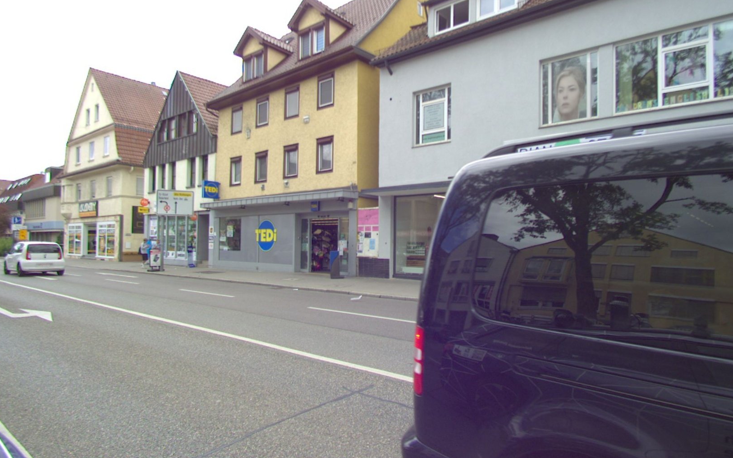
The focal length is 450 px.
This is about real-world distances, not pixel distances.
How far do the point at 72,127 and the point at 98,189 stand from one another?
8.02 m

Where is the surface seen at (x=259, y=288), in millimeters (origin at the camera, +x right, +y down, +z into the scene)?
(-3631, 1962, 15194)

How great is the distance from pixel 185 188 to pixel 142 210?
494 cm

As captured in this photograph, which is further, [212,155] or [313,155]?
[212,155]

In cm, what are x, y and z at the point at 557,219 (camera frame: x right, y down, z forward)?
(70, -3, 167)

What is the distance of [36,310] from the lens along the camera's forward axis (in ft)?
30.2

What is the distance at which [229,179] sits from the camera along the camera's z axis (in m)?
23.8

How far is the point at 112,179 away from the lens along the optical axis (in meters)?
34.0

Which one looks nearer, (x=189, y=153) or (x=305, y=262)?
(x=305, y=262)

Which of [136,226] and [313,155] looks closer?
[313,155]

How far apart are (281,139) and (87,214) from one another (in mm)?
24737

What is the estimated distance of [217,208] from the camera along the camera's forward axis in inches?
925

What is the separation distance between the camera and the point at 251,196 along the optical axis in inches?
882

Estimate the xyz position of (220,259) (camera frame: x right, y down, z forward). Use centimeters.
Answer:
(-770, 156, 2364)

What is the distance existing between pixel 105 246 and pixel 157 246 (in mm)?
11113

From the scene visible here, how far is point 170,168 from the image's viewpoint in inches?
1113

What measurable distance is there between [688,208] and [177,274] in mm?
23000

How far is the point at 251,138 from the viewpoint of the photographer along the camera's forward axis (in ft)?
74.2

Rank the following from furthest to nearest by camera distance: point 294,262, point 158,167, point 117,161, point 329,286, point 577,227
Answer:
point 117,161 → point 158,167 → point 294,262 → point 329,286 → point 577,227

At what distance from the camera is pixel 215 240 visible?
2430cm

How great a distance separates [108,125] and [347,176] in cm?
2623

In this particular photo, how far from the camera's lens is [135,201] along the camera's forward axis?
33.5 metres

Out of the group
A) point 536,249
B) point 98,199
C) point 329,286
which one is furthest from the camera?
point 98,199
